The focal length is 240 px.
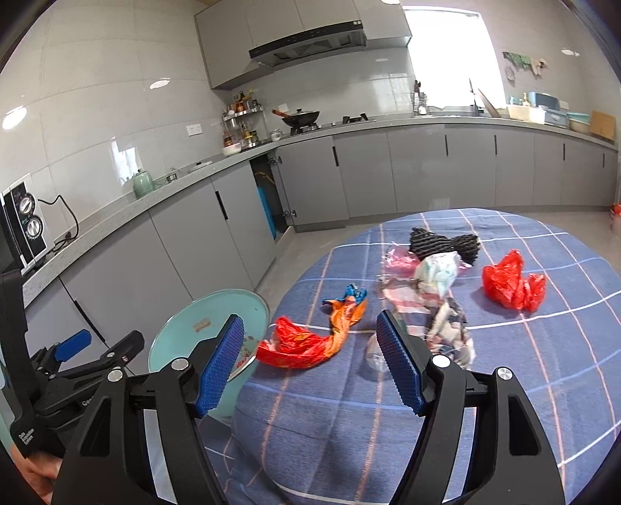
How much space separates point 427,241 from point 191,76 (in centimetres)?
217.4

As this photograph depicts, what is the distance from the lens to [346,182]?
5.570 feet

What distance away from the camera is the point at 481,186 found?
1.40 meters

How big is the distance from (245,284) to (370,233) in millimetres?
950

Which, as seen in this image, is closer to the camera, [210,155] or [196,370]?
[196,370]

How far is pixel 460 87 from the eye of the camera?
1434mm

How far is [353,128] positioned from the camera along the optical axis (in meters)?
1.46

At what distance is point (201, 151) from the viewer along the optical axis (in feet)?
5.41

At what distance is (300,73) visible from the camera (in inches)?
68.68

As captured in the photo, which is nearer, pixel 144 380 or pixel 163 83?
pixel 144 380

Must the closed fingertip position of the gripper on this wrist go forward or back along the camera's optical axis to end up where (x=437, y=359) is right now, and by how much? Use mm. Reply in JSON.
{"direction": "back", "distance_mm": 59}

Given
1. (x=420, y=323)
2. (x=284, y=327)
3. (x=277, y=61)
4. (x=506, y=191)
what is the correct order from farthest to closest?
(x=277, y=61)
(x=506, y=191)
(x=284, y=327)
(x=420, y=323)

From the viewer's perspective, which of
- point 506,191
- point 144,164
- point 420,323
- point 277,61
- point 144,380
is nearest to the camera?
point 144,380

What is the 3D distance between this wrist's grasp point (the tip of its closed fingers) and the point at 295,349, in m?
0.10

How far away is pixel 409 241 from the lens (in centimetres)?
38.5

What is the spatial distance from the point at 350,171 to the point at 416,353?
171.2 centimetres

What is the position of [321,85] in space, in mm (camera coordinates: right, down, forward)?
(132, -1531, 1771)

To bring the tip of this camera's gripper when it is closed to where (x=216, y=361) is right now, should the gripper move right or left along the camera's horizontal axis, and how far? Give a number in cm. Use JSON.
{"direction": "left", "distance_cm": 3.5}

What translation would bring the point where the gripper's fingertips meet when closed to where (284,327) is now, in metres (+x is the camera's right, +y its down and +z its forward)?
(-0.024, 0.037, 0.106)

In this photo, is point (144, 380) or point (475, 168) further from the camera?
point (475, 168)

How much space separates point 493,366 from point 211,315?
1.489 feet

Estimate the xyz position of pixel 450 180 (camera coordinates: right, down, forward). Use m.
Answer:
(1.047, -0.546, 1.463)

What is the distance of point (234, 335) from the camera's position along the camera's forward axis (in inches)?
4.01

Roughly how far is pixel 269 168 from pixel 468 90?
1.99m

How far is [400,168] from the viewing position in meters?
1.53

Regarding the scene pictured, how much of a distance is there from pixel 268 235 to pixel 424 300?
1.36m

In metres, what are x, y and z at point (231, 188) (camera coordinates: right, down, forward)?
(-0.386, -0.340, 1.154)
